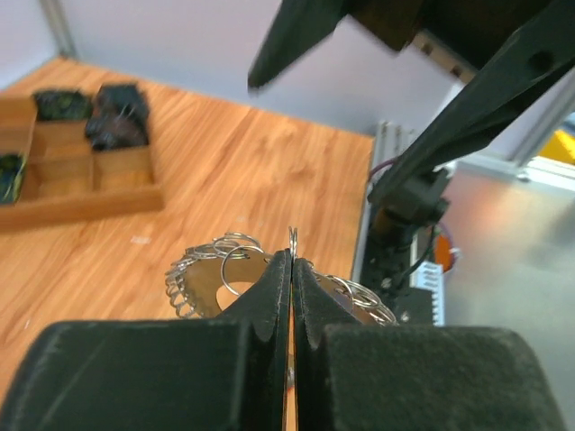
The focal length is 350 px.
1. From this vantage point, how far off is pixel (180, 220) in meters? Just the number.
0.521
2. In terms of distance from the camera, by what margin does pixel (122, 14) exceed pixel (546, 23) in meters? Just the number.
0.606
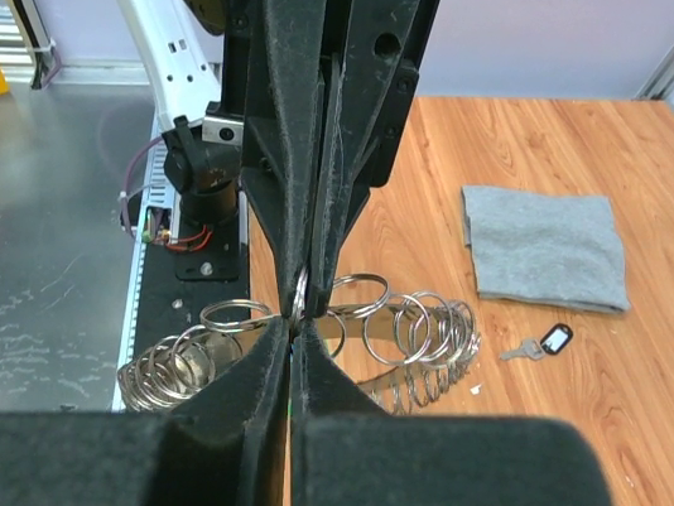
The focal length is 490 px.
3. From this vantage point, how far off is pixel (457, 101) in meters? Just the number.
0.793
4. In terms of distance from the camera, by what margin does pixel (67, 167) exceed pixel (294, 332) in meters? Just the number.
0.479
